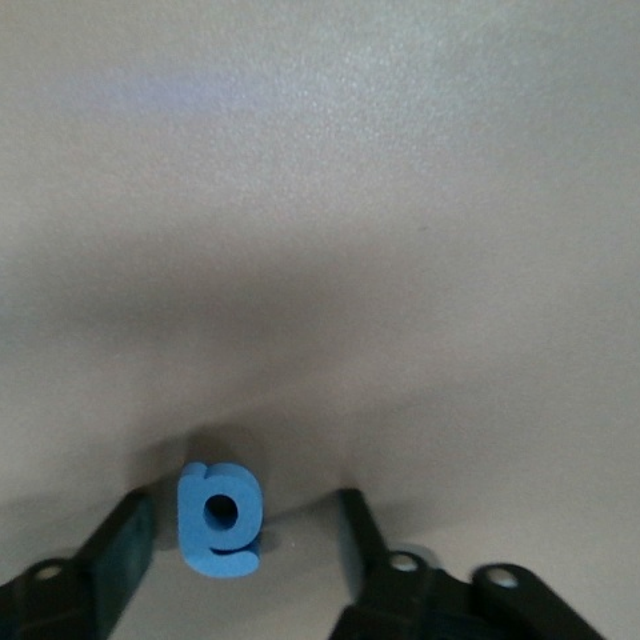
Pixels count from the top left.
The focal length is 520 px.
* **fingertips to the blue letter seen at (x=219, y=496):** 1.8 cm
